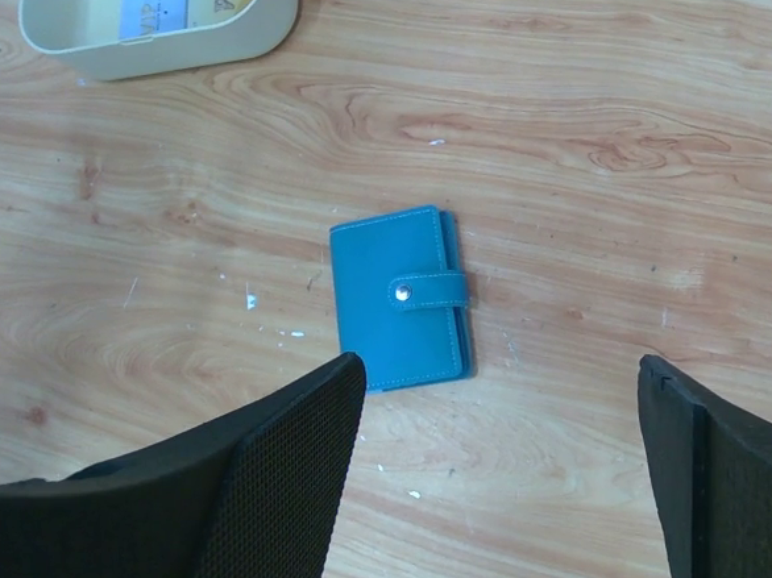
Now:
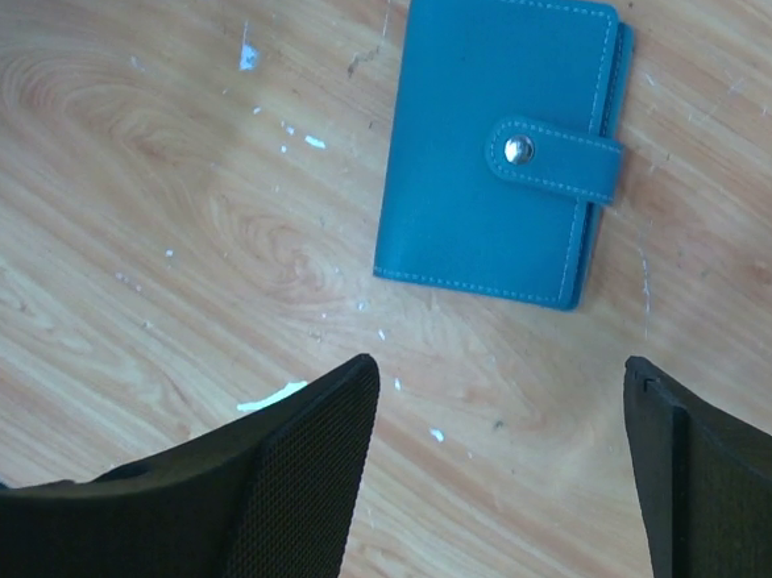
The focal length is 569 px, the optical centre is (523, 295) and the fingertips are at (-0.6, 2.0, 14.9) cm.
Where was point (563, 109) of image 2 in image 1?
[423, 263]
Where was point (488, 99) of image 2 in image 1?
[381, 272]
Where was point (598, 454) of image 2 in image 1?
[521, 469]
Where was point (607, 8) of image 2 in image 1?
[430, 206]
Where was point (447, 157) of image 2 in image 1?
[368, 311]
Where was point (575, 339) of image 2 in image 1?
[480, 395]
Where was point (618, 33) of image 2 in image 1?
[441, 217]
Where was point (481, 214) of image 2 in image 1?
[396, 335]
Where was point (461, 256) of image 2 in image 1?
[391, 364]
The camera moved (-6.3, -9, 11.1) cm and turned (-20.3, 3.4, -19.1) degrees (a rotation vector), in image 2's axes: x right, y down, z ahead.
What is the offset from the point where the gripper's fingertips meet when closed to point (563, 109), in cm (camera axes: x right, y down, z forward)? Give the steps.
In image 1: (423, 263)
Lens distortion: small
Without the rotation = (423, 263) rotated by (20.3, -3.4, 19.1) degrees = (430, 7)
Disparity in x = 430 - 563 = -133 px
Pixels from centre = 430 - 523 = -93 px
Depth = (focal length * move right - pixels from centre * move ahead) / disparity = (569 * (-6.3) - (-93) * 11.1) / (-133) = (-3584.7 - (-1032.3)) / (-133) = -2552.4 / (-133) = 19.2 cm
Right of the camera = (x - centre x) * depth / focal length = (563 - 523) * 19.2 / 569 = 1.3 cm
Down from the camera = (y - centre y) * depth / focal length = (109 - 295) * 19.2 / 569 = -6.3 cm
From the fingertips = (right, down, depth) - fingertips = (1.3, -6.3, 19.2) - (-0.6, 2.0, 14.9) = (1.9, -8.3, 4.3) cm
If I closed now, would that point be between the fingertips? no
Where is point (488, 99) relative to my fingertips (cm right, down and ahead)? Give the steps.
In image 1: (381, 272)
Lens distortion: small
Without the rotation = (381, 272) rotated by (20.3, -3.4, 19.1) degrees = (382, 1)
Disparity in x = 382 - 488 = -106 px
Pixels from centre = 382 - 523 = -141 px
Depth = (focal length * move right - pixels from centre * move ahead) / disparity = (569 * (-6.3) - (-141) * 11.1) / (-106) = (-3584.7 - (-1565.1)) / (-106) = -2019.6 / (-106) = 19.1 cm
Right of the camera = (x - centre x) * depth / focal length = (488 - 523) * 19.1 / 569 = -1.2 cm
Down from the camera = (y - centre y) * depth / focal length = (99 - 295) * 19.1 / 569 = -6.6 cm
From the fingertips = (right, down, depth) - fingertips = (-1.2, -6.6, 19.1) - (-0.6, 2.0, 14.9) = (-0.6, -8.6, 4.2) cm
If I closed now, would that point be between the fingertips? no
